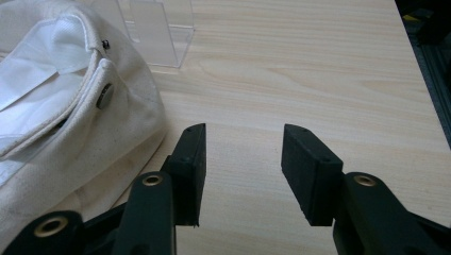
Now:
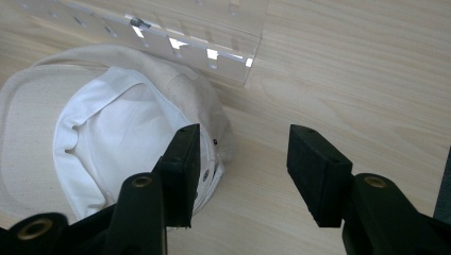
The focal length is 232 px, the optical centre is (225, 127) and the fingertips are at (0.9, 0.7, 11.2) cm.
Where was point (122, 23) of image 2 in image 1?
out of view
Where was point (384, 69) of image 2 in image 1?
[326, 37]
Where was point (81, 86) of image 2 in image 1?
out of view
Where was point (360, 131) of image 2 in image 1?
[323, 91]
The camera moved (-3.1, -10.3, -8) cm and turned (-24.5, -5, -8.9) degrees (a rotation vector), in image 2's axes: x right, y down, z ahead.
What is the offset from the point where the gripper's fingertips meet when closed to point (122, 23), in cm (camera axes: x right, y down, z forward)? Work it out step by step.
Match in image 1: out of view, so can't triangulate
Depth ≈ 21.0 cm
Right of the camera = (x - centre x) · depth / focal length = (122 - 225) · 21.0 / 232 = -9.3 cm
Down from the camera = (y - centre y) · depth / focal length = (23 - 127) · 21.0 / 232 = -9.4 cm
Offset = (right, down, depth) - fingertips = (-9.3, -9.4, 21.0) - (0.9, 0.7, 11.2) = (-10.2, -10.1, 9.8) cm
Would closing now pinch that exact spot? no
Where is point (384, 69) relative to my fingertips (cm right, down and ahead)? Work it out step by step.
Match in image 1: (326, 37)
Lens distortion: small
With the camera's turn undone = (326, 37) rotated by (24.5, 5, 8.9) degrees = (417, -92)
Parallax in y = -92 - 69 = -161 px
Pixels from centre = -92 - 127 = -219 px
Depth = (focal length · move down - pixels from centre · move ahead) / parallax = (232 · (-10.3) - (-219) · (-8)) / (-161) = (-2389.6 - 1752) / (-161) = -4141.6 / (-161) = 25.7 cm
Right of the camera ≈ 17.9 cm
Down from the camera ≈ -6.5 cm
Offset = (right, down, depth) - fingertips = (17.9, -6.5, 25.7) - (0.9, 0.7, 11.2) = (17.0, -7.2, 14.5) cm
Would closing now pinch that exact spot? no
